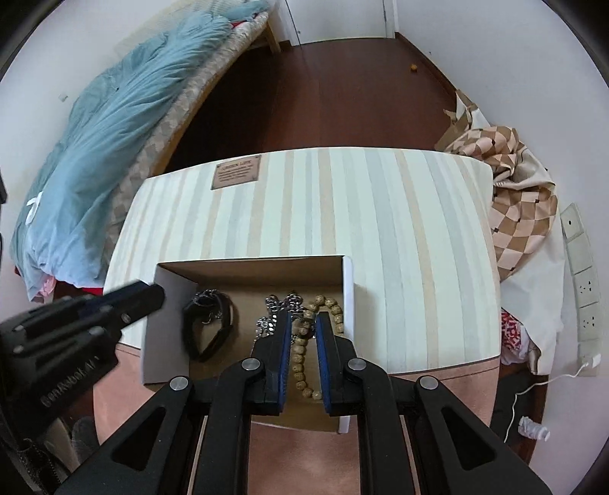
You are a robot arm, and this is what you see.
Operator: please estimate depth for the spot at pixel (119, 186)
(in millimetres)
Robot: 387 millimetres
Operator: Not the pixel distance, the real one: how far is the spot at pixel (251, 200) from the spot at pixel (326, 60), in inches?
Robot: 64.2 inches
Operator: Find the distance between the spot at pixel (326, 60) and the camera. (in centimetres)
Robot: 120.5 centimetres
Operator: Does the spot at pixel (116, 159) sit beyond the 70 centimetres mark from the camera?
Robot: no
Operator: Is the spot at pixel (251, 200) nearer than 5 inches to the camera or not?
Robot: no
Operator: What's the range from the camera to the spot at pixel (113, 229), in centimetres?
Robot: 37.9 centimetres
